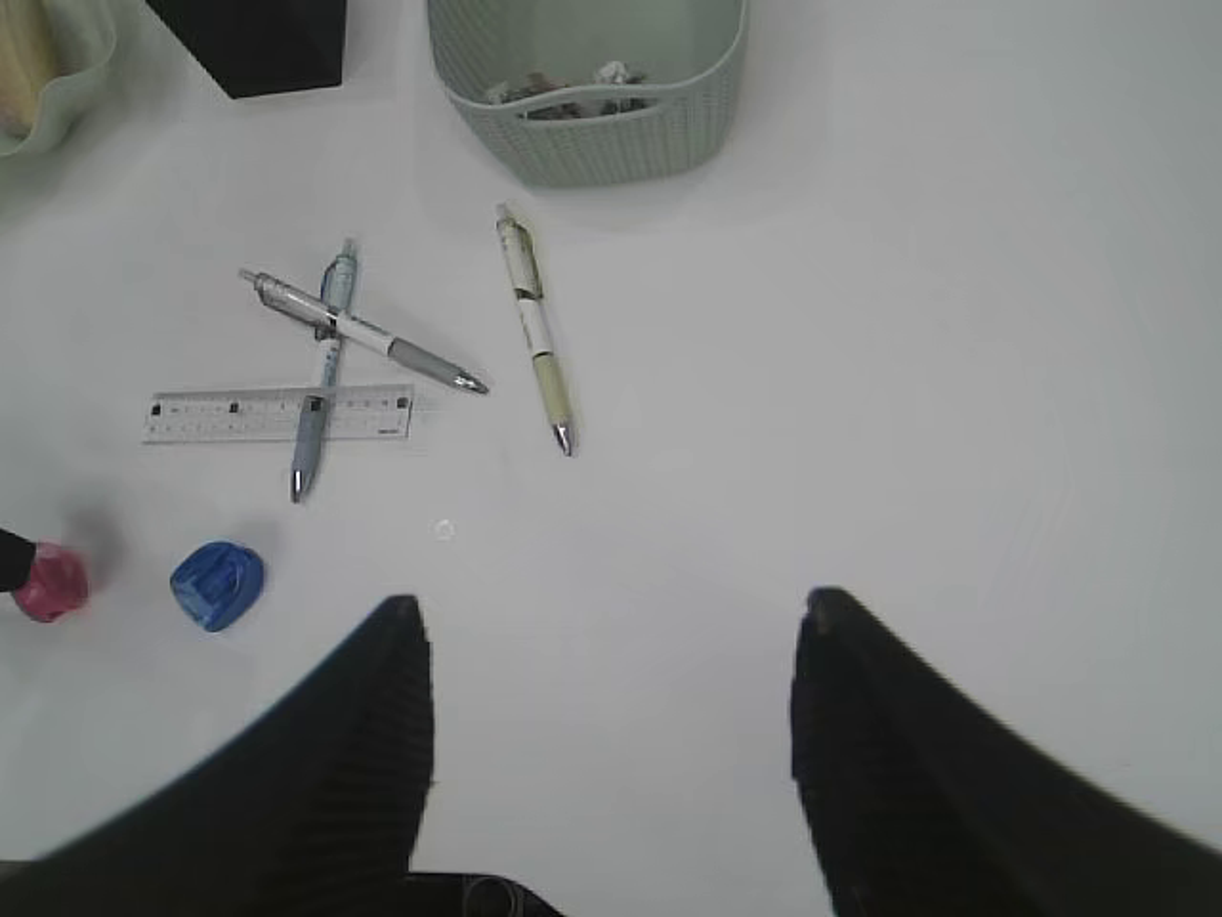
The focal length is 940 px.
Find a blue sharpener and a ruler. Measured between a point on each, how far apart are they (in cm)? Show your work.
Blue sharpener: at (218, 581), depth ≈ 46.8 cm
Ruler: at (367, 411), depth ≈ 49.7 cm
Difference in the image plane ≈ 10.7 cm
Depth difference = 49.7 − 46.8 = 2.9 cm
Distance = √(difference in the image plane² + depth difference²) = √(10.7² + 2.9²) = 11.1 cm
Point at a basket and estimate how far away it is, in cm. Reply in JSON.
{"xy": [684, 42], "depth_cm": 53.3}
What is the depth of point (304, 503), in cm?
49.1
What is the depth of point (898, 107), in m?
0.500
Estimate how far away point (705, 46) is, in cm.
52.7
